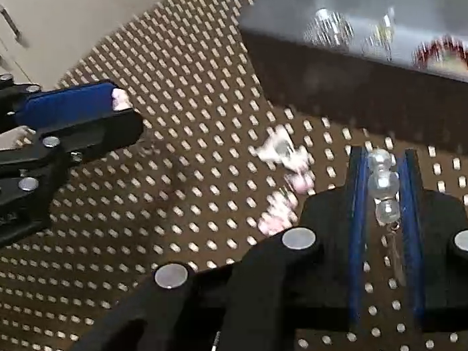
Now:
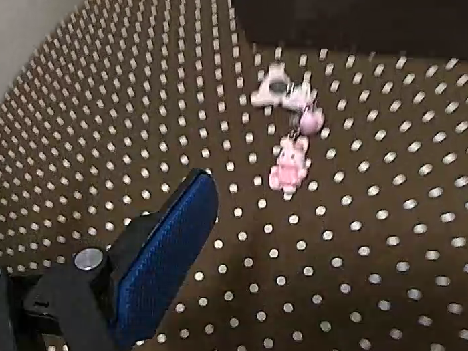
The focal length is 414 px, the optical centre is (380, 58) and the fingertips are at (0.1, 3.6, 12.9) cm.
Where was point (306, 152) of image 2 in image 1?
[293, 207]
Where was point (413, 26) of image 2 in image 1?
[401, 116]
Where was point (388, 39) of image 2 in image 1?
[380, 121]
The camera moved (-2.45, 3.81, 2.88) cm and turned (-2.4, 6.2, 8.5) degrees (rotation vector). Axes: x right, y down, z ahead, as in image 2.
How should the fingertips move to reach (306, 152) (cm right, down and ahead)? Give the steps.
In image 1: (293, 207)
Lens distortion: too large to triangulate
Depth ≈ 18.1 cm
Right of the camera ≈ -3.4 cm
Down from the camera ≈ 4.2 cm
Offset = (right, down, depth) − fingertips = (-3.4, 4.2, 18.1) − (0.1, 3.6, 12.9) = (-3.5, 0.6, 5.2) cm
Between the fingers? no
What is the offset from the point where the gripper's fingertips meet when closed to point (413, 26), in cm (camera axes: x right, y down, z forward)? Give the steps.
In image 1: (401, 116)
Lens distortion: small
Without the rotation = (401, 116) rotated by (2.4, -6.2, -8.5) degrees = (363, 98)
Disparity in y = 98 − 26 = 72 px
Pixels from centre = 98 − 58 = 40 px
Depth = (focal length × move down − pixels from centre × move ahead) ÷ disparity = (414 × 3.81 − 40 × 2.88) ÷ 72 = (1577.34 − 115.2) ÷ 72 = 1462.14 ÷ 72 = 20.3 cm
Right of the camera = (x − centre x) × depth ÷ focal length = (413 − 380) × 20.3 ÷ 414 = 1.6 cm
Down from the camera = (y − centre y) × depth ÷ focal length = (26 − 58) × 20.3 ÷ 414 = -1.6 cm
Offset = (right, down, depth) − fingertips = (1.6, -1.6, 20.3) − (0.1, 3.6, 12.9) = (1.5, -5.2, 7.4) cm
Between the fingers? no
